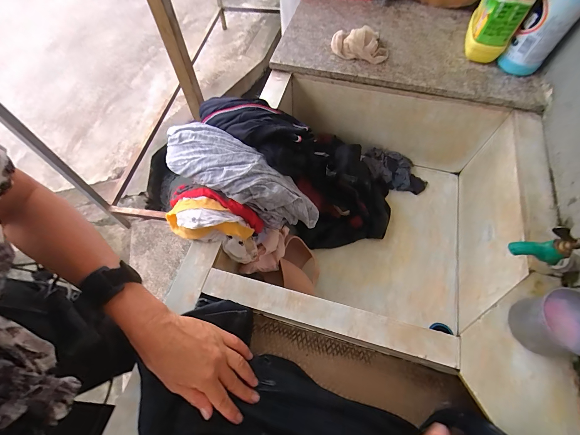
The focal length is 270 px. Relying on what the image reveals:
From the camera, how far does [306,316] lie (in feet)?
1.206

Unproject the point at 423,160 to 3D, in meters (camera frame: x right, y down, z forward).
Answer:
(0.351, -0.150, 0.718)

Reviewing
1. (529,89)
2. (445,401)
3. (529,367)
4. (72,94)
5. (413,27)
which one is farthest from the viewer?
(72,94)

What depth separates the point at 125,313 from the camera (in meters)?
0.293

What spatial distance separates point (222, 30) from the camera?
2.105m

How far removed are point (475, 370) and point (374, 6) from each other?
82.5 cm

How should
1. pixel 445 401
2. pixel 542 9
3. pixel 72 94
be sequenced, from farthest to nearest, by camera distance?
pixel 72 94, pixel 542 9, pixel 445 401

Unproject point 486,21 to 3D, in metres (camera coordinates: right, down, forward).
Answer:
(0.387, -0.386, 0.538)

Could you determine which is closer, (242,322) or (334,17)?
(242,322)

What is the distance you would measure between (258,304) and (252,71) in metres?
2.052

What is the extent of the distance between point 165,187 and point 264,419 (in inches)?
61.98

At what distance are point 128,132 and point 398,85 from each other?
1.658 m

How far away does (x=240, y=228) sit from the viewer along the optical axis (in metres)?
0.429

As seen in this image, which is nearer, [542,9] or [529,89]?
[542,9]

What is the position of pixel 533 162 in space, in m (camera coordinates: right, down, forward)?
(0.434, -0.098, 0.487)

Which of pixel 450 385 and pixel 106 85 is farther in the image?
pixel 106 85

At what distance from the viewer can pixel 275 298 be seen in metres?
0.381

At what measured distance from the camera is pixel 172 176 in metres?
1.684

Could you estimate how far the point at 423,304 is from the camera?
0.580 metres

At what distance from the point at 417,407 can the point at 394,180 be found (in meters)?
0.481

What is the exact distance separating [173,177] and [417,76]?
1.497m

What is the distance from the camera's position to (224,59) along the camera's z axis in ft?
6.517

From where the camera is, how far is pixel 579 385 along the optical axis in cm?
32.7
